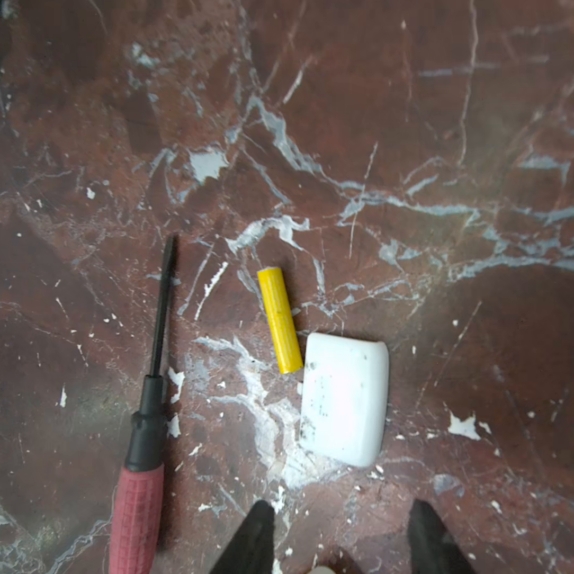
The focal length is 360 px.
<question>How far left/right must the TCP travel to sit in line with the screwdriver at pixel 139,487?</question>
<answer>9.4cm to the left</answer>
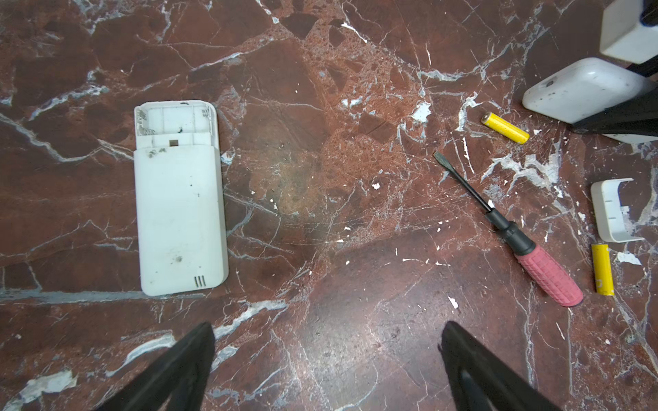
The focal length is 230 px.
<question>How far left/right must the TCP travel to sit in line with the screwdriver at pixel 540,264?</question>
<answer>17.8cm to the right</answer>
